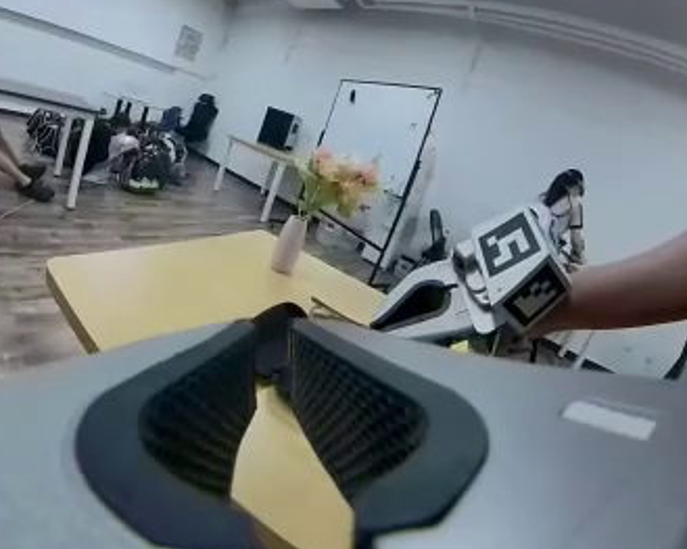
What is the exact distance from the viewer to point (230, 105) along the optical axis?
4696 mm

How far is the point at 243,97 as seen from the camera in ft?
14.941

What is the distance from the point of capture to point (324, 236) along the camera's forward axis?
3.733 metres

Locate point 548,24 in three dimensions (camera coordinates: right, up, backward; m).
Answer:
(2.195, 2.207, -2.292)

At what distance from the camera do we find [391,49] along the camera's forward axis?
335.9 cm

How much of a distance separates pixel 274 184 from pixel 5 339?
288.3 centimetres

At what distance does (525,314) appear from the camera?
293 mm

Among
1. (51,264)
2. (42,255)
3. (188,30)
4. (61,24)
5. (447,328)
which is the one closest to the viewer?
(447,328)

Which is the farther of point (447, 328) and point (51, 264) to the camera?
point (51, 264)

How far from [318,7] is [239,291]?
4816 mm

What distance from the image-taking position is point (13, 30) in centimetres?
182.1

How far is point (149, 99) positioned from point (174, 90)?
52.8cm

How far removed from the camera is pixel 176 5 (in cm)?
343.9

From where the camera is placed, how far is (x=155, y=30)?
11.318 ft

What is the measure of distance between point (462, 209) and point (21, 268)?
12.149 feet

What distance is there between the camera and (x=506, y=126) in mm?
2998

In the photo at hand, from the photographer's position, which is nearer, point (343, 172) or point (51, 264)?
point (51, 264)

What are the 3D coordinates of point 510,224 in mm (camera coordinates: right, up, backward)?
(164, 41, -303)

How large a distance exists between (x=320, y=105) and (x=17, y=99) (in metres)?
3.626

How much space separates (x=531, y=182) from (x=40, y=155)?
511.7cm

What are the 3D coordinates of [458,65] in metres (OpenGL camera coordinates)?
(1.441, 2.252, -3.065)

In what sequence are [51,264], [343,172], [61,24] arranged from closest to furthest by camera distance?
1. [51,264]
2. [343,172]
3. [61,24]
